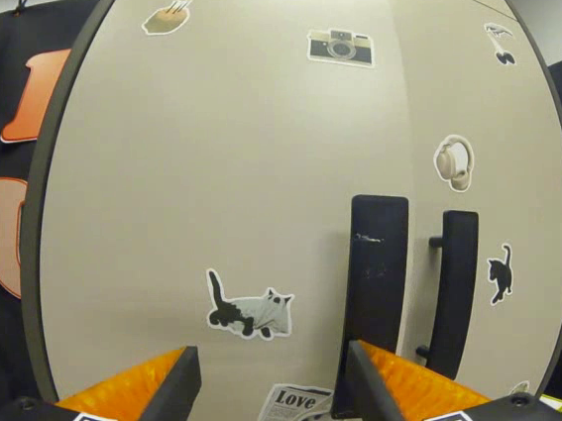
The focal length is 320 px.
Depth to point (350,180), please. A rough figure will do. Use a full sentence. The distance between the lens and point (350,180) is 20 cm.
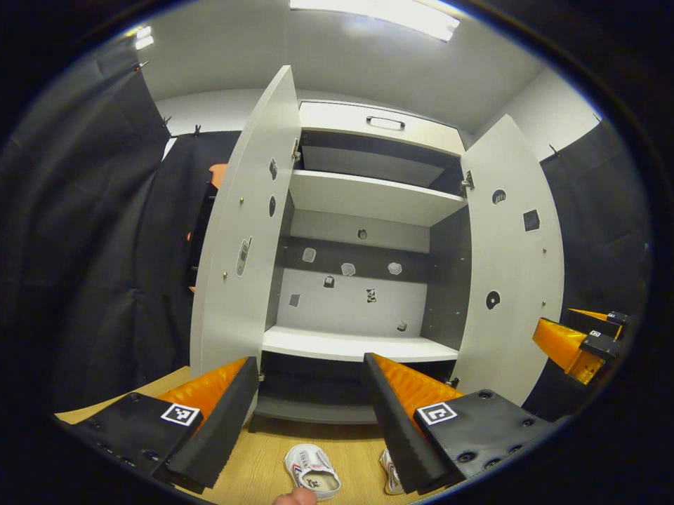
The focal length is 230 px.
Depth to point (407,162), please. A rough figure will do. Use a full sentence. The distance between the lens and point (407,162) is 62 cm.
